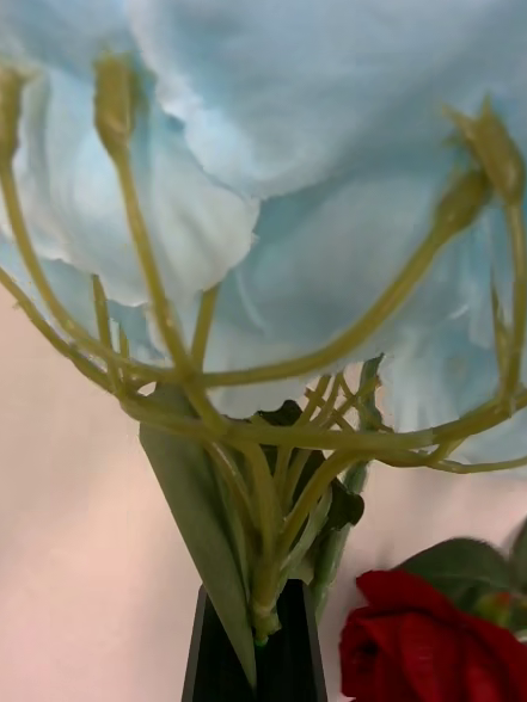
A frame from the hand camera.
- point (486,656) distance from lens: 19.0 centimetres
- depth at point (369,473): 23.5 centimetres
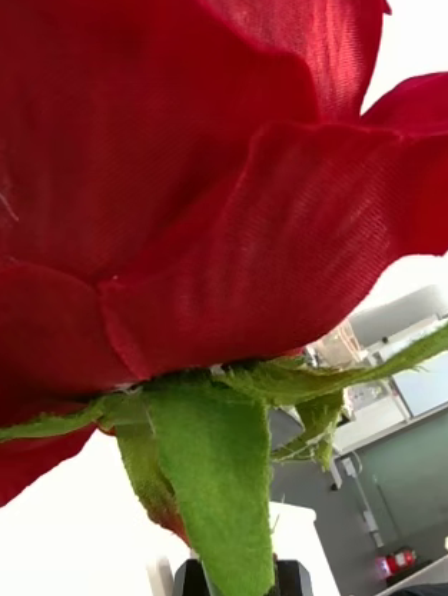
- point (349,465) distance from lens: 544.0 centimetres
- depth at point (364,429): 504.2 centimetres
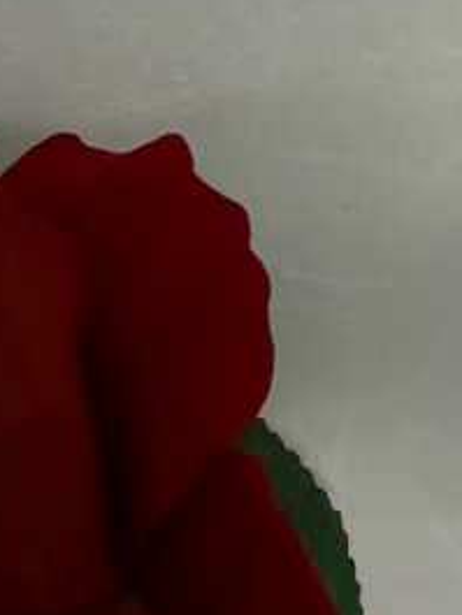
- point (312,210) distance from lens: 10.8 centimetres
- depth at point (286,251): 11.0 centimetres
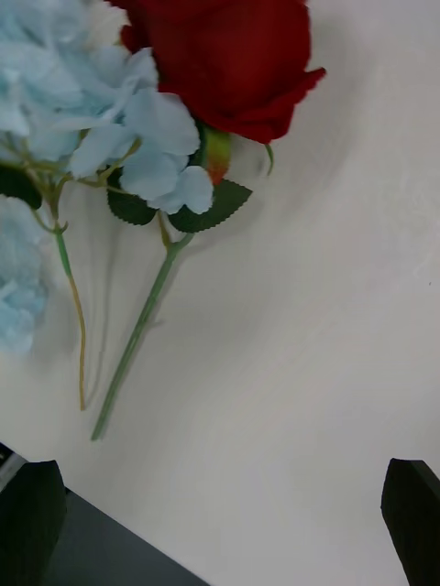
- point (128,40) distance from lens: 15.7 centimetres
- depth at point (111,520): 36.2 centimetres
